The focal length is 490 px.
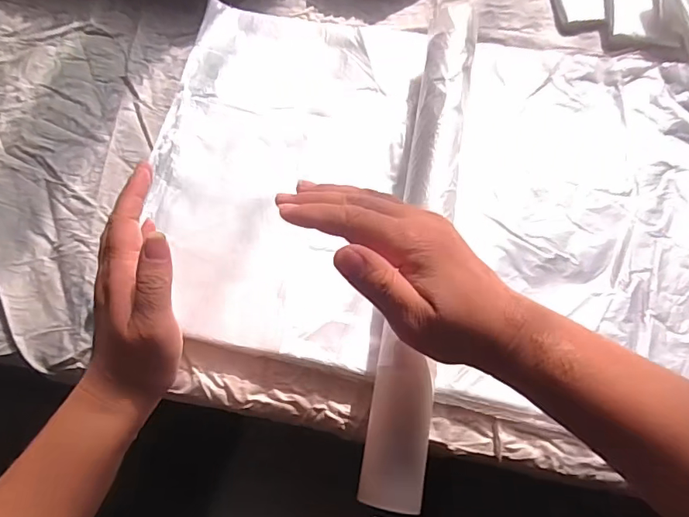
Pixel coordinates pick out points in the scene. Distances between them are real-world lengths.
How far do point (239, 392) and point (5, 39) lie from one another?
41.2 centimetres

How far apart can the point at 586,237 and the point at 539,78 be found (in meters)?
0.150

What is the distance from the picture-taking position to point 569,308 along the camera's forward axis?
0.373 metres

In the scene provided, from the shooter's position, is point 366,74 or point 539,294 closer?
point 539,294

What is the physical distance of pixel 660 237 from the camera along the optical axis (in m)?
0.393

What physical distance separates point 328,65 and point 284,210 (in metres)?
0.239

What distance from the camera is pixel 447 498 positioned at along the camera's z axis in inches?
17.57

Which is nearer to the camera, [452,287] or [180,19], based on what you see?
[452,287]

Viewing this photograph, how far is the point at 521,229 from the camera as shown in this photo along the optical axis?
1.298 ft

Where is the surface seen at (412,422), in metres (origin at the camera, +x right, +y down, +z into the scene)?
(0.042, 0.103, 0.307)

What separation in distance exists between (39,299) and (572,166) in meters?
0.446

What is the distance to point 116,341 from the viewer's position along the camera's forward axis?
0.838 feet

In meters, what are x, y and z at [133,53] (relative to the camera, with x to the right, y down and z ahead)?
(-0.201, -0.195, 0.455)

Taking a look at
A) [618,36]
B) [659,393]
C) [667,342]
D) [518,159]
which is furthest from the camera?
[618,36]

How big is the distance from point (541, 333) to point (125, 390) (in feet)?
0.724

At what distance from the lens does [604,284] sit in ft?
1.250

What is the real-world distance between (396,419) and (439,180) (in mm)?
175

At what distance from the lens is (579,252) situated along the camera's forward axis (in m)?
0.392

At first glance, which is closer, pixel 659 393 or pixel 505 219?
pixel 659 393

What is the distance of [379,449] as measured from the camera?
1.019 ft

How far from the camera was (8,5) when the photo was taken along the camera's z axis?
0.470 m

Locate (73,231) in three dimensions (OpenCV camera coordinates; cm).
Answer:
(-22.3, -2.2, 38.9)

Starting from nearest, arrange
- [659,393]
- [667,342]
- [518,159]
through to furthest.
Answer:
[659,393] < [667,342] < [518,159]
